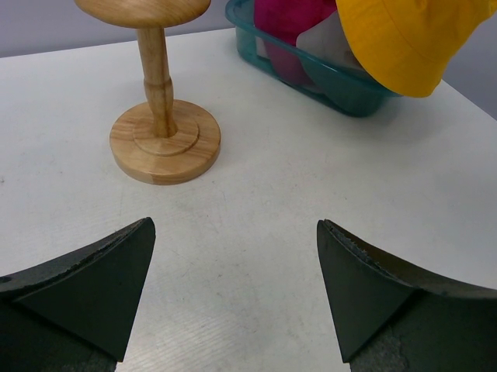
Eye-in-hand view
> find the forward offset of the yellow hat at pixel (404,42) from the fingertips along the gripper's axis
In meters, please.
0.266 metres.
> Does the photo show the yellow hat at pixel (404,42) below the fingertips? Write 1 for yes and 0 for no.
0.
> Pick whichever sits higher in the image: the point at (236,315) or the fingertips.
The fingertips.
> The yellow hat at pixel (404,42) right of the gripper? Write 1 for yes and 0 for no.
1
